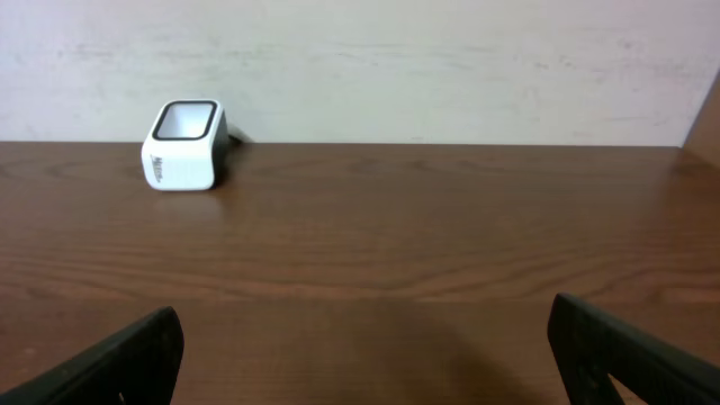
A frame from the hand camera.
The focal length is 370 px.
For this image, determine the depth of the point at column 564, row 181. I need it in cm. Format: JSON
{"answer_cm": 49.9}
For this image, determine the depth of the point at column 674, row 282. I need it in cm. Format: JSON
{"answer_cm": 33.5}
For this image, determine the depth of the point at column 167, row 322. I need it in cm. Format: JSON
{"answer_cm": 8.8}
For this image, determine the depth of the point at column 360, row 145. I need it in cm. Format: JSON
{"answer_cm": 60.1}
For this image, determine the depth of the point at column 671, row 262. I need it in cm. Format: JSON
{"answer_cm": 35.9}
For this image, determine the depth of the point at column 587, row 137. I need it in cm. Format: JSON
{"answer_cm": 59.5}
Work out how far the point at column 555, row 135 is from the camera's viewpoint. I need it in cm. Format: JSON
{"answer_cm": 59.4}
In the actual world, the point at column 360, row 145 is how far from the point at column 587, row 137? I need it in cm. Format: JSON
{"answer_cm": 37.4}
